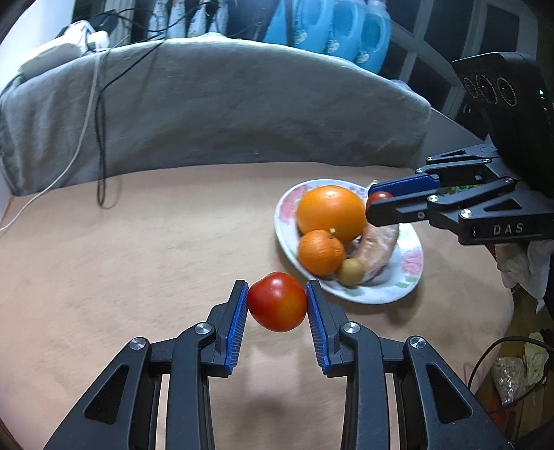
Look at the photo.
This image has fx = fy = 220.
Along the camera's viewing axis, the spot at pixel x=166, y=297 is 0.17 metres out.
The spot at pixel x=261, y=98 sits 0.27 metres from the camera.
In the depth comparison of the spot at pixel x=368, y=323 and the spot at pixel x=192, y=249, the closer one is the spot at pixel x=368, y=323.
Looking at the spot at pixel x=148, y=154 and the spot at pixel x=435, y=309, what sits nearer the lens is the spot at pixel x=435, y=309.
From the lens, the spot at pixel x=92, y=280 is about 0.16 metres away.
